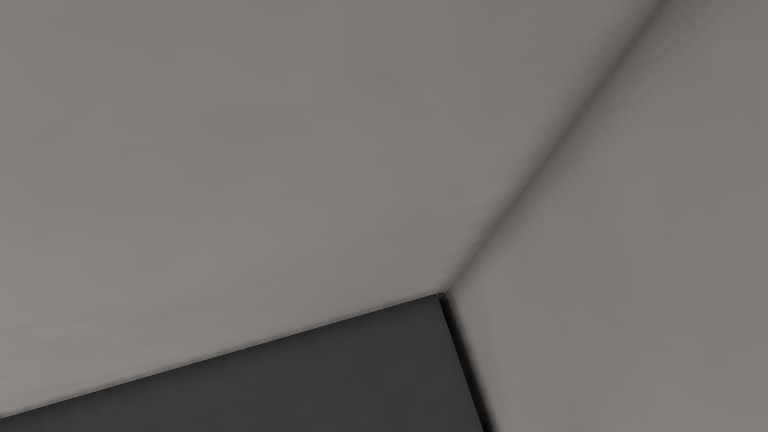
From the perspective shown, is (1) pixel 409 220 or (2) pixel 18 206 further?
(1) pixel 409 220

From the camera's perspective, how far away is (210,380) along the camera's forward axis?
91.5cm

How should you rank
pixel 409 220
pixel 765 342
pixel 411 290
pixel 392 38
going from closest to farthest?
pixel 392 38, pixel 765 342, pixel 409 220, pixel 411 290

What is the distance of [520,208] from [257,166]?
1.065ft

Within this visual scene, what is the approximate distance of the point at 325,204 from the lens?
0.494m

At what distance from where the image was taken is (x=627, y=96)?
0.414 meters

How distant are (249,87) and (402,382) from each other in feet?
2.318

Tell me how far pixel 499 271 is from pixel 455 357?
26.6 cm

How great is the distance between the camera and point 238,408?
904 millimetres

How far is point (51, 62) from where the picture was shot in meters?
0.255

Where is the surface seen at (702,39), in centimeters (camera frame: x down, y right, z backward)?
(-9.6, 17.4, -33.7)

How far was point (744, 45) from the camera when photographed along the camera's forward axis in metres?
0.311

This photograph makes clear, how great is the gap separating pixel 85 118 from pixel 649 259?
1.206 ft

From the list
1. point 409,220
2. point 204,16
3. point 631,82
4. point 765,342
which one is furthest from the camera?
point 409,220

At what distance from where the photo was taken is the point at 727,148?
34.0 cm

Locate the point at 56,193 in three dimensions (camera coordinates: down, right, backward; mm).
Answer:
(-13, -187, -353)

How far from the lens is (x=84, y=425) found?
0.878 meters

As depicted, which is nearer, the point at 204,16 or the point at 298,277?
the point at 204,16

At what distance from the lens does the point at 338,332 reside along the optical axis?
3.137 feet

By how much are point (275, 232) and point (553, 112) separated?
0.796ft

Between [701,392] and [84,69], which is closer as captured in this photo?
[84,69]

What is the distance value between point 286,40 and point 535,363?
530 millimetres

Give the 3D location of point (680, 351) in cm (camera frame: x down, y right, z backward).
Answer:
(9.4, 20.6, -42.9)
